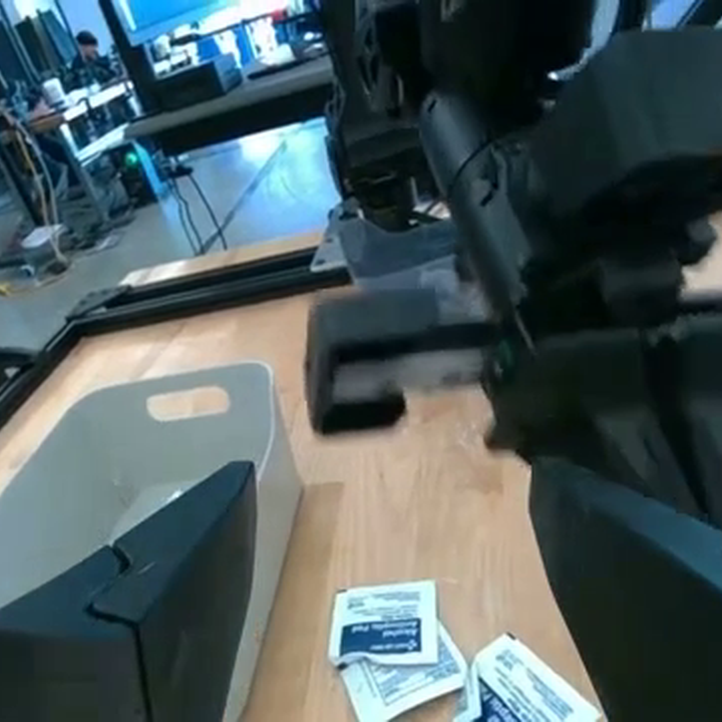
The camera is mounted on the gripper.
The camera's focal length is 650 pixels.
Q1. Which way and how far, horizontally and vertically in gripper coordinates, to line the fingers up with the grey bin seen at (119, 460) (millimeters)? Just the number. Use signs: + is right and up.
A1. [-149, -148]

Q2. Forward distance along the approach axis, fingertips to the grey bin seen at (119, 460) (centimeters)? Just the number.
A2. 28.3

